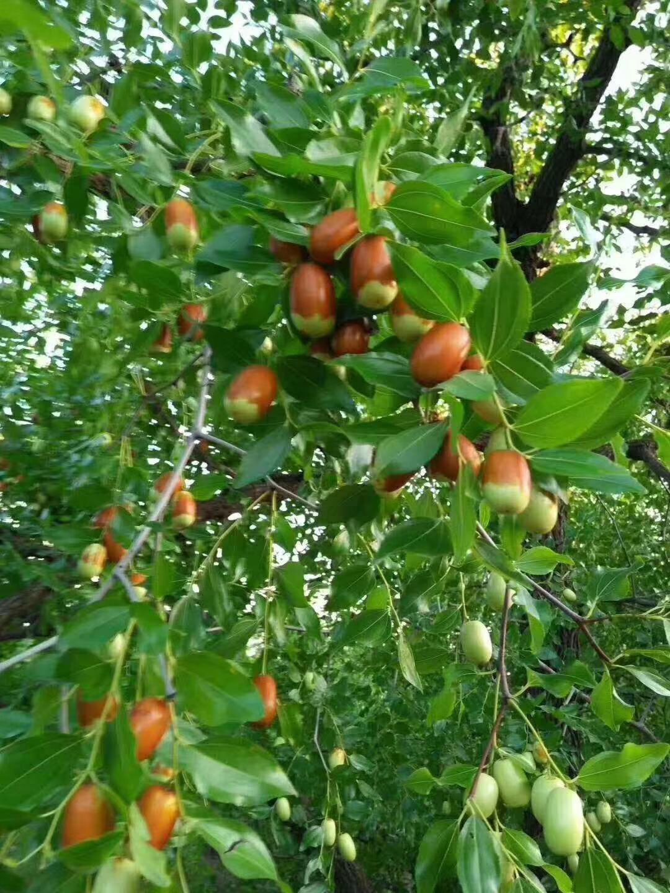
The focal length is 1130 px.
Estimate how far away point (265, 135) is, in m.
0.502
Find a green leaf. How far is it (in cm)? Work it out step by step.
Position in the image: (501, 309)
Edge pixels: (491, 359), (503, 237)
Apparent size = √((503 - 491)² + (359 - 237)²) = 123 px
Actual size ≈ 4.7 cm
Distance from the camera = focal length × actual size / apparent size = 1130 × 4.7 / 123 = 43.2 cm
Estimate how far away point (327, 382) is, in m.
0.511
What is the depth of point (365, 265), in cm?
45.6
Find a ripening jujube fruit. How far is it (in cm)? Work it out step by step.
Position in the image: (312, 301)
Edge pixels: (308, 263), (317, 337)
Apparent size = √((317 - 308)² + (337 - 263)²) = 75 px
Actual size ≈ 3.1 cm
Distance from the camera = focal length × actual size / apparent size = 1130 × 3.1 / 75 = 46.7 cm
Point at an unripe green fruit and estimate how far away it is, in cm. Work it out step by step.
Position in the image: (564, 821)
Edge pixels: (562, 787), (564, 854)
Apparent size = √((564 - 562)² + (854 - 787)²) = 67 px
Actual size ≈ 3.2 cm
Distance from the camera = focal length × actual size / apparent size = 1130 × 3.2 / 67 = 54.0 cm
